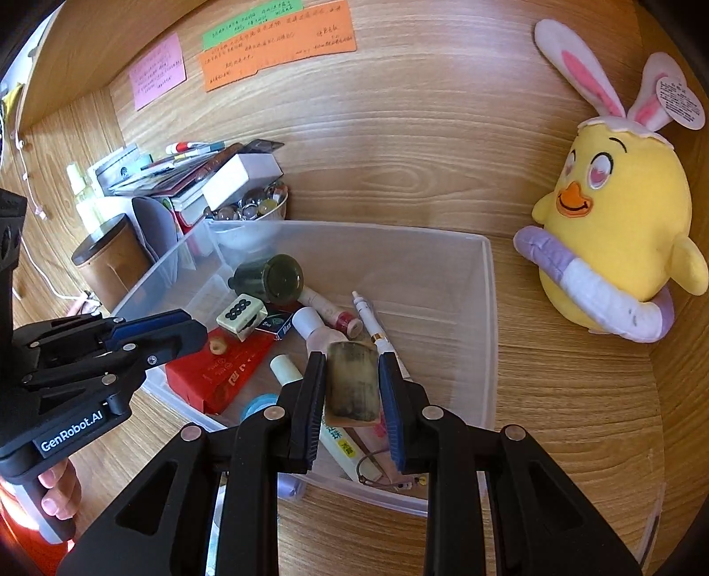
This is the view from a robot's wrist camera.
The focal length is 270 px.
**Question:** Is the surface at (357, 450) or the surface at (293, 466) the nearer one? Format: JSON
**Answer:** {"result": "surface at (293, 466)"}

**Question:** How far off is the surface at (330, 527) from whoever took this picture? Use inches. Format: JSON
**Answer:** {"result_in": 4.5}

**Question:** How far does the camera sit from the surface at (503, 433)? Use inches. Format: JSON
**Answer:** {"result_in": 2.5}

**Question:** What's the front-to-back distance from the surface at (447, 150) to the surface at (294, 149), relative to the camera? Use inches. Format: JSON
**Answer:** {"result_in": 2.0}

